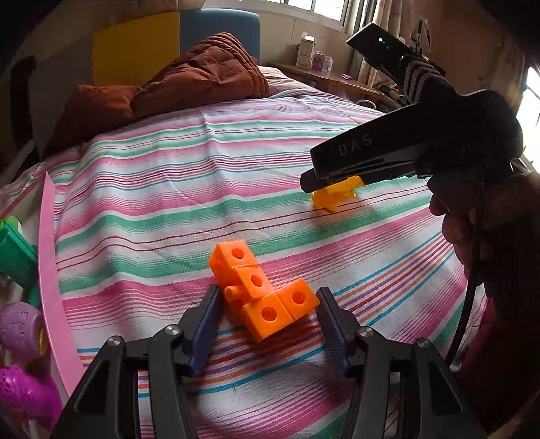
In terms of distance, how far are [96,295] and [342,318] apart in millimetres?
153

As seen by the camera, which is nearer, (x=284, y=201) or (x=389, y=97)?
(x=284, y=201)

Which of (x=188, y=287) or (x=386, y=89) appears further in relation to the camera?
(x=386, y=89)

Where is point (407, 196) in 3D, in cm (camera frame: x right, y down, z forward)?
(18.9, -5.3, 23.1)

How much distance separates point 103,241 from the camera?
121 millimetres

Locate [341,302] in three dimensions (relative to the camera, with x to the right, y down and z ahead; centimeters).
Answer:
(4.9, 4.5, 12.9)

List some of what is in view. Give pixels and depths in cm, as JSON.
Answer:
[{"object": "brown quilt", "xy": [203, 71], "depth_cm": 31.7}, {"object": "striped bed sheet", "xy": [203, 176], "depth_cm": 19.6}, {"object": "yellow toy", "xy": [332, 196], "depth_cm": 17.6}]

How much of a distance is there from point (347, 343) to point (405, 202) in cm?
22.5

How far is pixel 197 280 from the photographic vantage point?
0.415 feet

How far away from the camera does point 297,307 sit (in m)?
0.104

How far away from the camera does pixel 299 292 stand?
11.0 cm

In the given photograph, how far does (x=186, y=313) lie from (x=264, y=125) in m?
0.297

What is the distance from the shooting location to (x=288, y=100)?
39.5 cm

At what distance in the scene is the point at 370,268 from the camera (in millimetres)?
150

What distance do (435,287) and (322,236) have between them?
123 mm

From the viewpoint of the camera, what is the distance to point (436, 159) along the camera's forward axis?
0.257 feet

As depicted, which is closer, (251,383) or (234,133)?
(251,383)

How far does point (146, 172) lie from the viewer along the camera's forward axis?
0.191 metres
